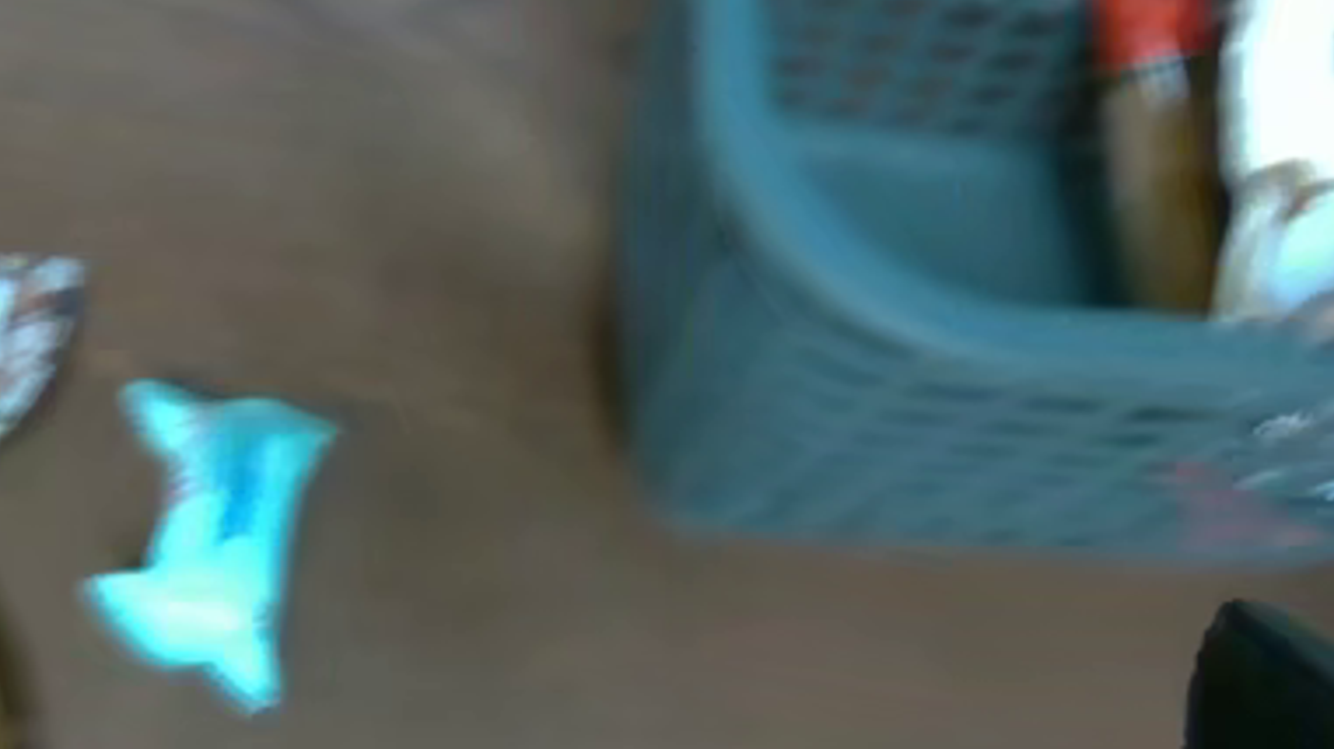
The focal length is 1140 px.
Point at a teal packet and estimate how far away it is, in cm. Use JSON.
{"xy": [190, 610], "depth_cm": 42.4}
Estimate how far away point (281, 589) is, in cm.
47.6
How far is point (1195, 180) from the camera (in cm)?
49.9
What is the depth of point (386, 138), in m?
0.604
